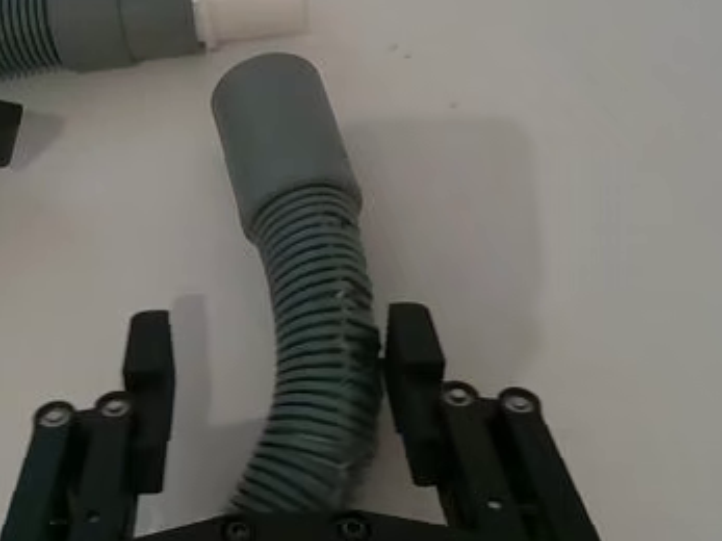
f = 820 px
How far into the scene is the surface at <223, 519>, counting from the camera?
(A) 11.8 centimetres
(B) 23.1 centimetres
(A) 11.8 centimetres
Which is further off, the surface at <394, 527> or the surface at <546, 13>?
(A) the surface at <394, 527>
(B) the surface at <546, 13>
(B) the surface at <546, 13>
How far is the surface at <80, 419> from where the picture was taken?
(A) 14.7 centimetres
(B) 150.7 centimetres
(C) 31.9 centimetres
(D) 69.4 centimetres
(A) 14.7 centimetres
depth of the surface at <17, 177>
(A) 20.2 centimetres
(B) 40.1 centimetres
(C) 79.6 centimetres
(A) 20.2 centimetres
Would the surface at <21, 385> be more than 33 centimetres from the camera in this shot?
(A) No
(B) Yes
(A) No
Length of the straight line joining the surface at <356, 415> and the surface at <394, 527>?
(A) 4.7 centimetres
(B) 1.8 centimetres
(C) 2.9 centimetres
(A) 4.7 centimetres
